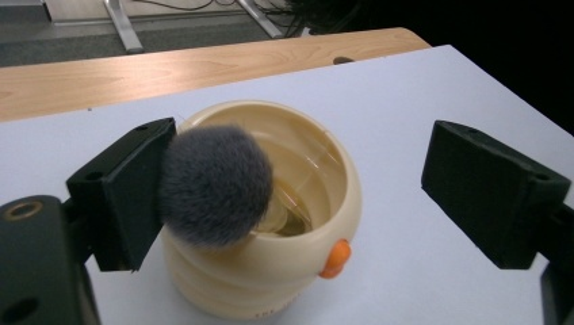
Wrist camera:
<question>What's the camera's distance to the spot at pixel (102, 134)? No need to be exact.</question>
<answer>24 centimeters</answer>
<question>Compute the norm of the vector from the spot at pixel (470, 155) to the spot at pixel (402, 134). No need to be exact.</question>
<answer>28 centimeters</answer>
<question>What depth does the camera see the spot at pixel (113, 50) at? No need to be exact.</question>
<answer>128 centimeters</answer>
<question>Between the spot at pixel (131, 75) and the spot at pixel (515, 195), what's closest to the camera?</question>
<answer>the spot at pixel (515, 195)</answer>
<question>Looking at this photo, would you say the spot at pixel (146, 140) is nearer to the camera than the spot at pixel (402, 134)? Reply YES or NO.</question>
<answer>YES</answer>
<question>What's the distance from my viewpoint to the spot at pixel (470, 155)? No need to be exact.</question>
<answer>8 centimeters</answer>
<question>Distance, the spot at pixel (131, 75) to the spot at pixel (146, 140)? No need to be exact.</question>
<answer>29 centimeters</answer>
